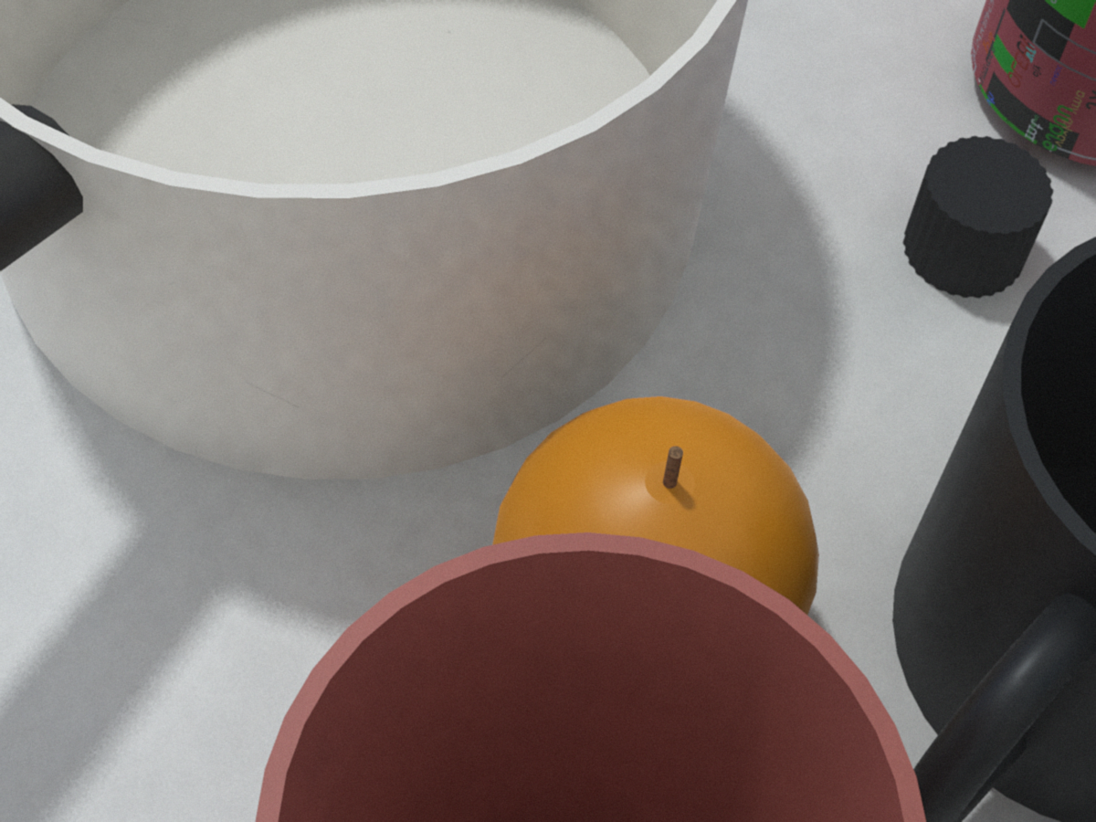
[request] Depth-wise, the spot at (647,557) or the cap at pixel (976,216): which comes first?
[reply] The spot at (647,557).
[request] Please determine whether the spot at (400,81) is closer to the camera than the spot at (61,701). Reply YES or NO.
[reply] NO
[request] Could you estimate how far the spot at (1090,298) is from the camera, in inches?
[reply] It's 12.2 inches away.
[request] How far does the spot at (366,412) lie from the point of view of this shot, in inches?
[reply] Maybe 13.4 inches.
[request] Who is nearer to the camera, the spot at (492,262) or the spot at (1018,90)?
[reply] The spot at (492,262) is closest.
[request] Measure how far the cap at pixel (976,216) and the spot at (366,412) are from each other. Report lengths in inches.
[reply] I'd say 5.6 inches.
